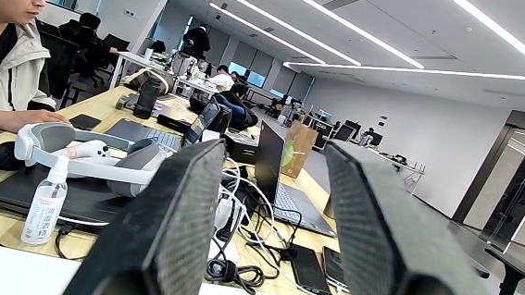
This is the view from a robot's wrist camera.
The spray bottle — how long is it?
Approx. 5.7 inches.
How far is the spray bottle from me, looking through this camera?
Approx. 16.2 inches.
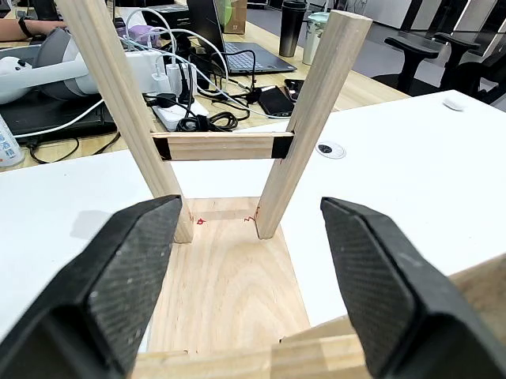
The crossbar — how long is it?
Approx. 4.6 inches.
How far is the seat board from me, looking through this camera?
Approx. 9.8 inches.
